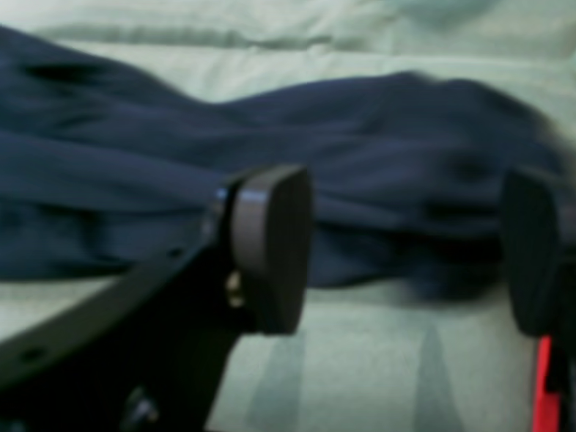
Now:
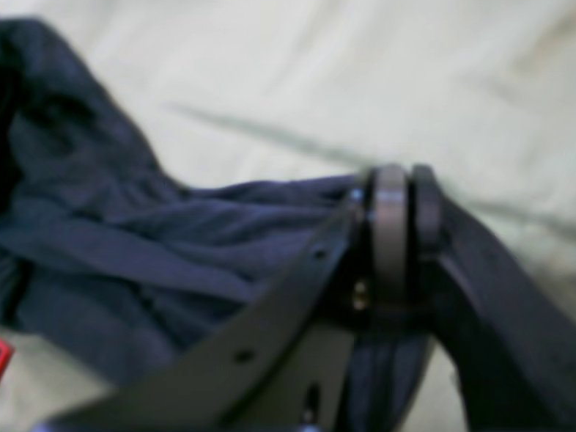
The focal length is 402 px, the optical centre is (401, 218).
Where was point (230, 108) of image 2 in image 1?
[36, 16]
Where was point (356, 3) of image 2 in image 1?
out of view
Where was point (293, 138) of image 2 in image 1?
[97, 27]
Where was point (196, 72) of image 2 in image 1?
out of view
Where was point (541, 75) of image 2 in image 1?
out of view
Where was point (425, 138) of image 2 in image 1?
out of view
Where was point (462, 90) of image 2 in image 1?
out of view
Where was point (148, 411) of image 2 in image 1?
on the gripper
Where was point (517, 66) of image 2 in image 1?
out of view
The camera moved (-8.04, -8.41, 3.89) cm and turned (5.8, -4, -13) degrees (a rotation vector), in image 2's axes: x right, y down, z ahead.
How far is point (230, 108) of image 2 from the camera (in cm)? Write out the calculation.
In image 1: (36, 16)
Lens distortion: too large to triangulate
Estimated depth ≈ 24.7 cm
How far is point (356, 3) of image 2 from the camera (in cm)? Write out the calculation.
In image 1: out of view, so can't triangulate
Estimated depth ≈ 25.8 cm
